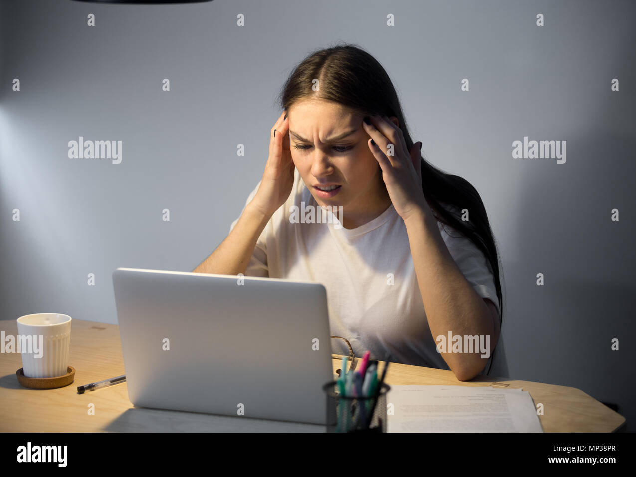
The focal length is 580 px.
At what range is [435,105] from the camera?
82.3 inches

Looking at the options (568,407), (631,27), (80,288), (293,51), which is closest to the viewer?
(568,407)

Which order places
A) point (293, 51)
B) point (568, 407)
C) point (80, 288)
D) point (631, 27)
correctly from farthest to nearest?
point (80, 288) > point (293, 51) > point (631, 27) > point (568, 407)

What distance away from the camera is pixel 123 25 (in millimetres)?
2574

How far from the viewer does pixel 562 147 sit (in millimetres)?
1934

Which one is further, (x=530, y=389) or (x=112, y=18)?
(x=112, y=18)

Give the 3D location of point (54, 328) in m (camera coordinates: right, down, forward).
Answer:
(-0.52, 0.18, 1.14)

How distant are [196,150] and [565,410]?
6.18ft

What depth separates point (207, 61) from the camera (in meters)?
2.47

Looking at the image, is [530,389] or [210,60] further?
[210,60]

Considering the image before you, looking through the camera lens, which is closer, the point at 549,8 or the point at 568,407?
the point at 568,407

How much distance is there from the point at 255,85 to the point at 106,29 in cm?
78

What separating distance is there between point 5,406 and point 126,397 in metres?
0.21

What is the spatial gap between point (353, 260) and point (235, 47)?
1.26m

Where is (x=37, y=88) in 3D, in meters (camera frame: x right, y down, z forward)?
(-1.30, -0.70, 2.70)

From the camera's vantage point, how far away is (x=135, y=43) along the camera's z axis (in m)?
2.57

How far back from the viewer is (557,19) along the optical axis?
1900mm

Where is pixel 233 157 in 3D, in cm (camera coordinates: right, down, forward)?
(-36, -34, 246)

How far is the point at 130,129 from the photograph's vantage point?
2.62 meters

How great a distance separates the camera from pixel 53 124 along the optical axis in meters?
2.72

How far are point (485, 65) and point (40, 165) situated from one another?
204 cm

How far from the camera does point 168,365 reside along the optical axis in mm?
1006

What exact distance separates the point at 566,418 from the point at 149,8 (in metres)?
2.32
